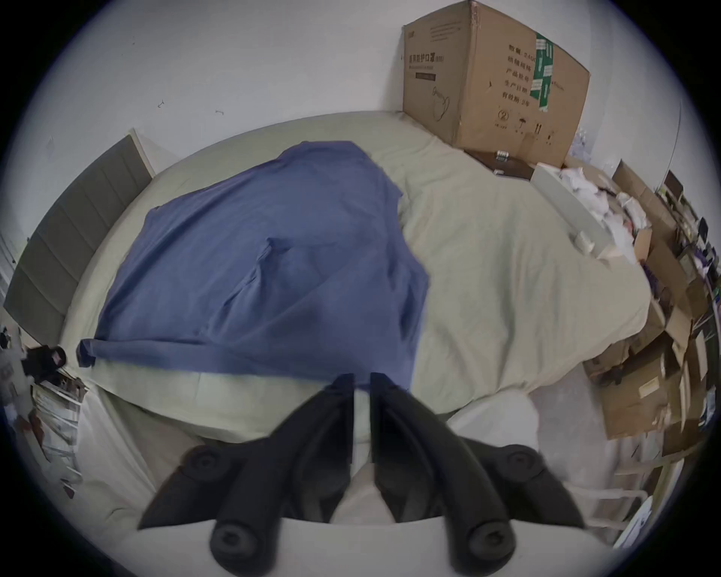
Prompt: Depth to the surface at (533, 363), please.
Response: about 19.3 cm

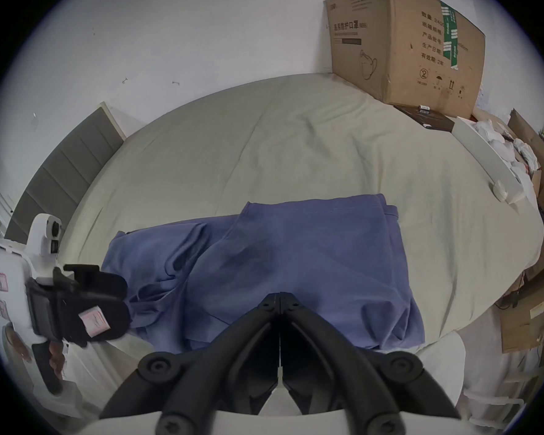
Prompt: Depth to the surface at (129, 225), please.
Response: about 29.1 cm

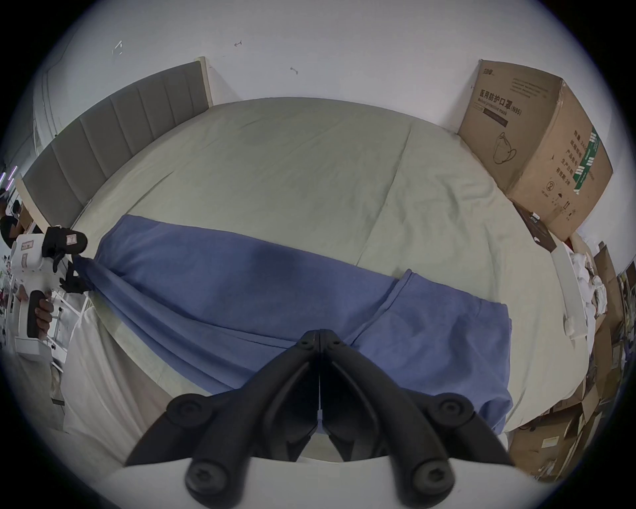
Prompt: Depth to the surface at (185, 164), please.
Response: about 35.8 cm

